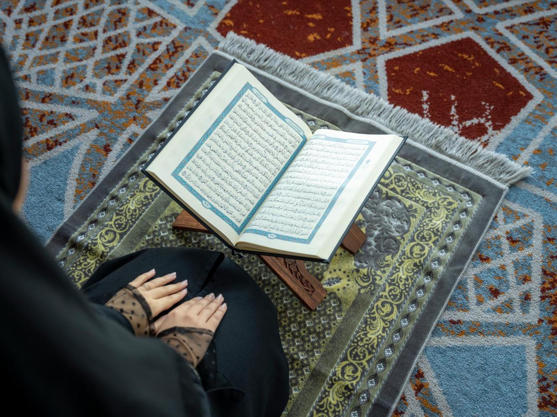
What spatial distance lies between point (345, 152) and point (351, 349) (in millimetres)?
562

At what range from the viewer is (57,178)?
1.55 meters

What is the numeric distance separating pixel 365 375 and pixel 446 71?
1001 mm

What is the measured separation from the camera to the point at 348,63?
167 centimetres

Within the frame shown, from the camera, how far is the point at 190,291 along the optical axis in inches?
41.6

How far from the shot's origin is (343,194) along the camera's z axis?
1.00 metres

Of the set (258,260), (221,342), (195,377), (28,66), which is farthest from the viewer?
(28,66)

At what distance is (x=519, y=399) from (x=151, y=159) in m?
1.08

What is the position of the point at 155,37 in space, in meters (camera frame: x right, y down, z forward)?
(-0.44, -0.62, 1.75)

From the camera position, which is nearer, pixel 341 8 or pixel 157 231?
pixel 157 231

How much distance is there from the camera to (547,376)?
4.17 ft

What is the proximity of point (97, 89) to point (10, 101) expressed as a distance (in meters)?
1.22

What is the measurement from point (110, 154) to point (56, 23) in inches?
24.6

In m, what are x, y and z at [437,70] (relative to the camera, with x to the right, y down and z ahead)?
(0.52, -0.46, 1.62)

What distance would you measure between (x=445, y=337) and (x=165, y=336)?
2.54 feet

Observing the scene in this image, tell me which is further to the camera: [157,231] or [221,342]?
[157,231]

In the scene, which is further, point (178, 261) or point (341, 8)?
point (341, 8)

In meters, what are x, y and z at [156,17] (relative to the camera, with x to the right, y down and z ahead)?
(-0.45, -0.70, 1.79)

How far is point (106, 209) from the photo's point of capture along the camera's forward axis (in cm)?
150

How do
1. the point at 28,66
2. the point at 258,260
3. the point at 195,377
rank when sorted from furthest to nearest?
the point at 28,66 → the point at 258,260 → the point at 195,377

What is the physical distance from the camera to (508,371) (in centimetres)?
128

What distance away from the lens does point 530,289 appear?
4.44 feet

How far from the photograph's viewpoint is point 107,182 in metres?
1.53
